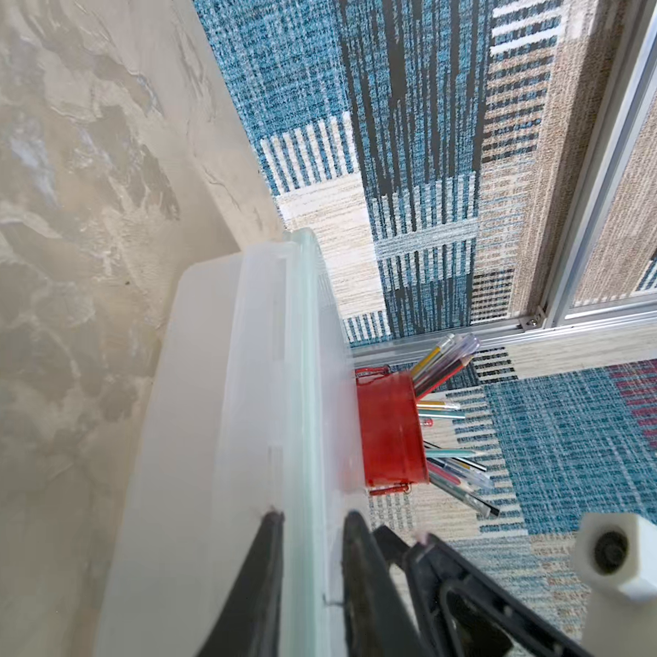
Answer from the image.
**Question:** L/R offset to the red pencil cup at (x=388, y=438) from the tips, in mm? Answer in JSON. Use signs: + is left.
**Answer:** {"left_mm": -58}

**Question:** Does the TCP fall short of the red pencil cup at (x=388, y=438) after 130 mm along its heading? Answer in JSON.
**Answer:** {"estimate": true}

